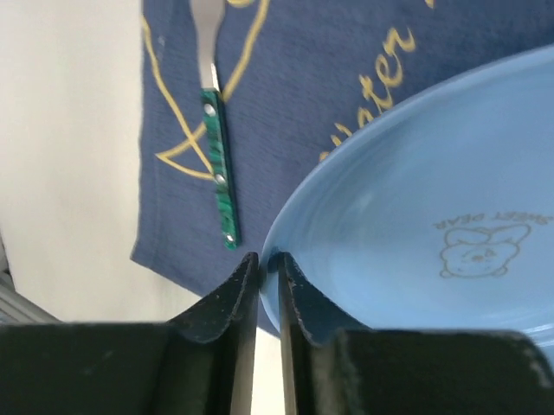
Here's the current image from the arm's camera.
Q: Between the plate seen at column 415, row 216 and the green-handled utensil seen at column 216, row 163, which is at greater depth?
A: The green-handled utensil.
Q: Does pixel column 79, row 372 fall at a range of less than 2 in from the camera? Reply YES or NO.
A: YES.
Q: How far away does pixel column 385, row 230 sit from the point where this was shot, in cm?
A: 16.6 cm.
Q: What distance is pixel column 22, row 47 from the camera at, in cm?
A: 27.9 cm.
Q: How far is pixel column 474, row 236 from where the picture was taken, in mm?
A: 161 mm.
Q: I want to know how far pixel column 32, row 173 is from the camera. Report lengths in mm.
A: 346 mm.
